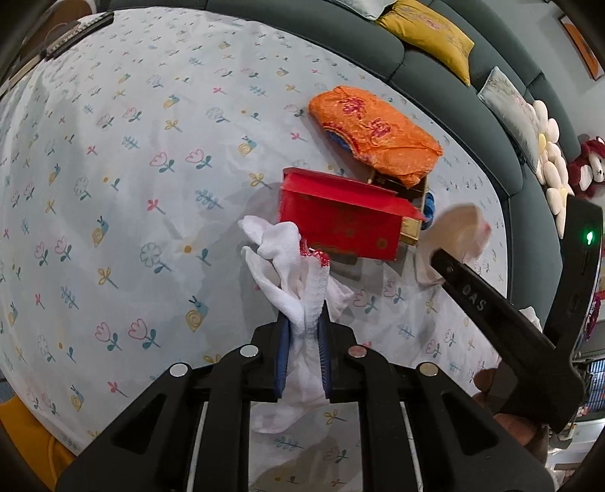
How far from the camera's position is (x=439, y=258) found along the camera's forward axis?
16.8 cm

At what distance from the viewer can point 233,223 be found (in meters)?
0.16

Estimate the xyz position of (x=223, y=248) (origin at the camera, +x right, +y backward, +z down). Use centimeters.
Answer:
(-5.5, -15.3, 0.2)

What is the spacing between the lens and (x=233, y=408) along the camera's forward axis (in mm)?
49

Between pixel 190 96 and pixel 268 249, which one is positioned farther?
pixel 190 96

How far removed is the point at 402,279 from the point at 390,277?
0.047ft

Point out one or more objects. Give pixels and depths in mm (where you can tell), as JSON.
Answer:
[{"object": "white net wrapper", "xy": [299, 303]}, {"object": "counter", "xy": [114, 159], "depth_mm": 137}]

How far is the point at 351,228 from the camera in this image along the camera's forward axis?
15.8 centimetres

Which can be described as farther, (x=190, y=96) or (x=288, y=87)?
(x=288, y=87)

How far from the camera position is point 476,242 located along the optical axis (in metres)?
0.16

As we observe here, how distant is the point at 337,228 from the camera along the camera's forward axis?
157 mm

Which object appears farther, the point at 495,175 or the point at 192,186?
the point at 495,175

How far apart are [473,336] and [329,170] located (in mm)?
260

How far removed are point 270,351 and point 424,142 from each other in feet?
0.73

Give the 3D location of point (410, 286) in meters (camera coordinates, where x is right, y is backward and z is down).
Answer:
(0.099, -0.197, 0.038)

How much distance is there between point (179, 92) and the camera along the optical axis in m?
0.17

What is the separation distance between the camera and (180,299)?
0.441ft

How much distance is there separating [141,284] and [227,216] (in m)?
0.08
